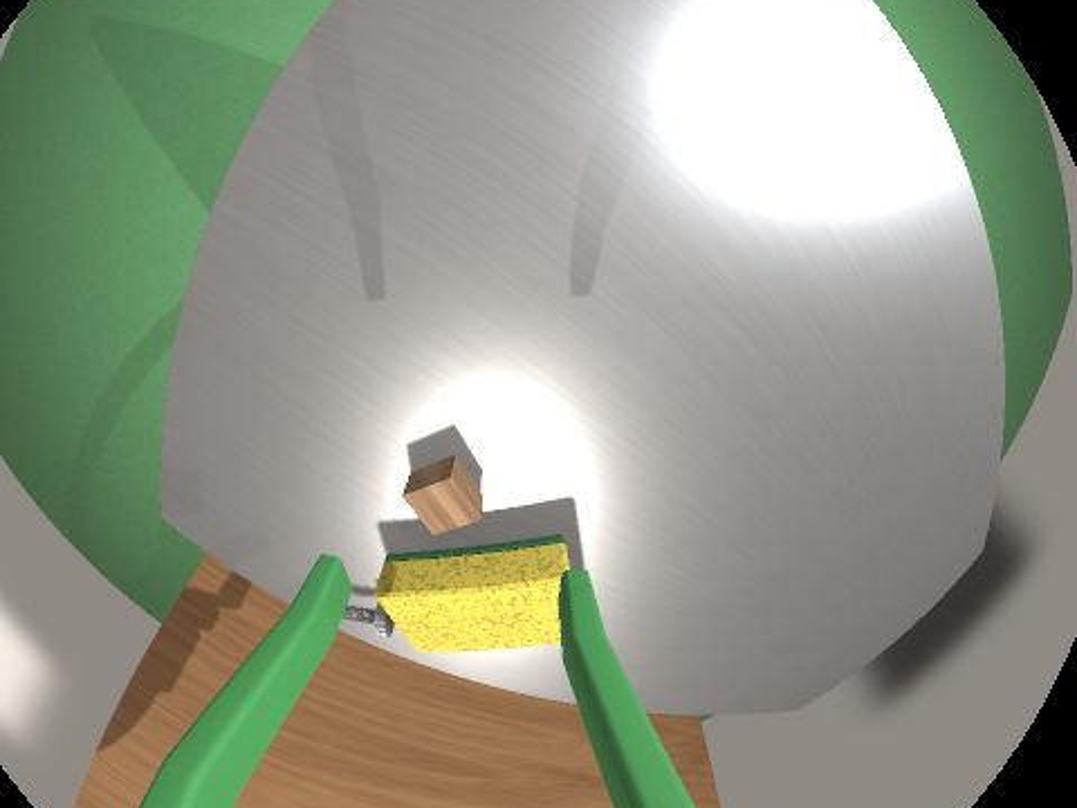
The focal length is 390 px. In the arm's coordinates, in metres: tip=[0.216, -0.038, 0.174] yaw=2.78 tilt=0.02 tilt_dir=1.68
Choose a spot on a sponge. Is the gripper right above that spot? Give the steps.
Sponge: pixel (476, 595)
Going straight down, the gripper lands at: (471, 447)
Error right in the picture ~ 0.002 m
Error up in the picture ~ -0.075 m
Picture right, in the arm's axes = (cos(yaw), sin(yaw)) = (cos(2.78), sin(2.78)) = (-0.935, 0.354)
Picture up, in the arm's axes = (-sin(yaw), cos(yaw)) = (-0.354, -0.935)
Move = error right * picture right + error up * picture up = 0.002 * (-0.935, 0.354) + (-0.075) * (-0.354, -0.935) = (0.025, 0.071) m
New position = tip + move = (0.216, -0.038) + (0.025, 0.071) = (0.241, 0.033) m
Length of the move = sqrt(0.025**2 + 0.071**2) = 0.075 m
Lined up (within 0.02 m)? 0.075 >= 0.02, so no
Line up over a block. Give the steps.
Block: pixel (443, 494)
Going straight down, the gripper lands at: (471, 447)
Error right in the picture ~ -0.013 m
Error up in the picture ~ -0.014 m
Picture right, in the arm's axes = (cos(yaw), sin(yaw)) = (cos(2.78), sin(2.78)) = (-0.935, 0.354)
Picture up, in the arm's axes = (-sin(yaw), cos(yaw)) = (-0.354, -0.935)
Move = error right * picture right + error up * picture up = -0.013 * (-0.935, 0.354) + (-0.014) * (-0.354, -0.935) = (0.017, 0.008) m
New position = tip + move = (0.216, -0.038) + (0.017, 0.008) = (0.233, -0.030) m
Length of the move = sqrt(0.017**2 + 0.008**2) = 0.019 m
Lined up before moving (within 0.02 m)? 0.019 < 0.02, so yes
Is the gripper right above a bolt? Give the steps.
Bolt: pixel (371, 616)
Going straight down, the gripper lands at: (471, 447)
Error right in the picture ~ -0.079 m
Error up in the picture ~ -0.139 m
Picture right, in the arm's axes = (cos(yaw), sin(yaw)) = (cos(2.78), sin(2.78)) = (-0.935, 0.354)
Picture up, in the arm's axes = (-sin(yaw), cos(yaw)) = (-0.354, -0.935)
Move = error right * picture right + error up * picture up = -0.079 * (-0.935, 0.354) + (-0.139) * (-0.354, -0.935) = (0.123, 0.102) m
New position = tip + move = (0.216, -0.038) + (0.123, 0.102) = (0.339, 0.064) m
Length of the move = sqrt(0.123**2 + 0.102**2) = 0.160 m
Lined up (within 0.02 m)? 0.160 >= 0.02, so no
